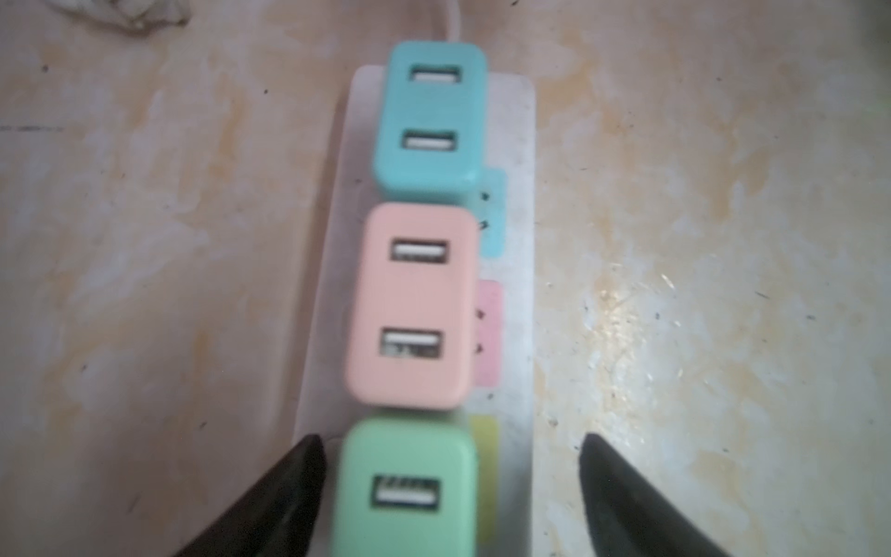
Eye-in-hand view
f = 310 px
Q1. hey, quick one: if someone slid the white power strip over to the pink charger seen at [413, 335], would it be getting closer to the camera or farther from it?
A1. closer

Q2. If the teal charger seen at [431, 130] is your reference, is the white power strip up or down in this image?
A2. down

Q3. In camera terms, the target is the pink charger seen at [413, 335]: what left/right, up/down and forward/back move should the teal charger seen at [431, 130] make to get there? Measure in inches. Use signs: + is left and up and forward.
A3. (0.1, -1.7, -0.4)

Q4. From this view, does the pink charger seen at [413, 335] appear wider than 0.5 in? Return a boolean.
A4. true

